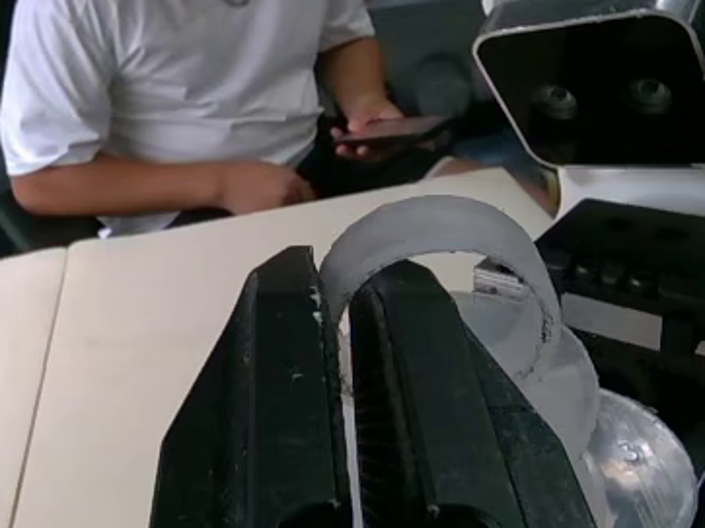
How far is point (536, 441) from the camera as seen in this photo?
70 millimetres

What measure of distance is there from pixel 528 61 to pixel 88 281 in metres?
0.51

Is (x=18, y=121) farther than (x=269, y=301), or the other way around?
(x=18, y=121)

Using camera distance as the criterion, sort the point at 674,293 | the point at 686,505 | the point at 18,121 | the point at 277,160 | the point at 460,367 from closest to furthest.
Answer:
the point at 460,367, the point at 686,505, the point at 674,293, the point at 18,121, the point at 277,160

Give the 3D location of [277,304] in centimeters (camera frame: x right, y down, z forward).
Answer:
(-0.8, 0.4, 8.0)

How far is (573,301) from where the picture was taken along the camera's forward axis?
0.514 feet

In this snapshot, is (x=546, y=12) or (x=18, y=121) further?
(x=18, y=121)

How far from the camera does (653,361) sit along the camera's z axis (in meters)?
0.15

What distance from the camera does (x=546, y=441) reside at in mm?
71

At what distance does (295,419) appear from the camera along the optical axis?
0.215ft

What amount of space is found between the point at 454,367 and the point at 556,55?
0.09 m

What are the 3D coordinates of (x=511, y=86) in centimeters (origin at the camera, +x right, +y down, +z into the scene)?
(3.1, -3.5, 15.4)

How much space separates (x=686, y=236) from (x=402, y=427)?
0.357ft

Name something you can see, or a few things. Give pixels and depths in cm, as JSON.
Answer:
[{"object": "person", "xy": [197, 14], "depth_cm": 90.8}]

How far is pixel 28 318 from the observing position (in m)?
0.55

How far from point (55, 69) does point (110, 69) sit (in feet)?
0.22

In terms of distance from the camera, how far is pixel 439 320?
0.08m

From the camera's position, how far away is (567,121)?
0.15m
